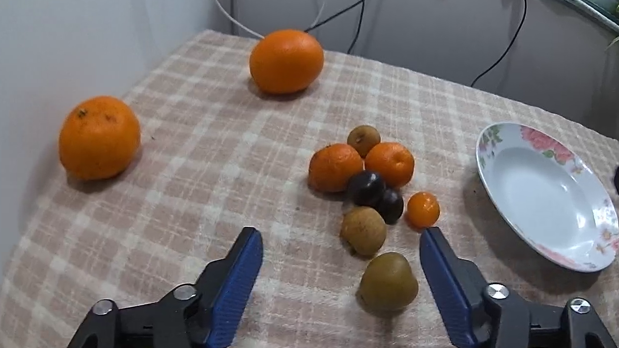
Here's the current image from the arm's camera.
- If the items were numbered upward starting from the bottom of the picture, which of the large orange at pixel column 286, row 61 or the green-brown round fruit at pixel column 365, row 136 gets the smaller number?
- the green-brown round fruit
- From one position equally far from both, which of the large orange at pixel column 286, row 61 or the brown fruit at pixel column 365, row 229 would still fit entirely in the frame at a tighter zoom?
- the brown fruit
- If the large orange at pixel column 286, row 61 and the brown fruit at pixel column 365, row 229 were each packed in a box cut exactly to size, which box would the brown fruit at pixel column 365, row 229 go into, the smaller box or the bigger box?
- the smaller box
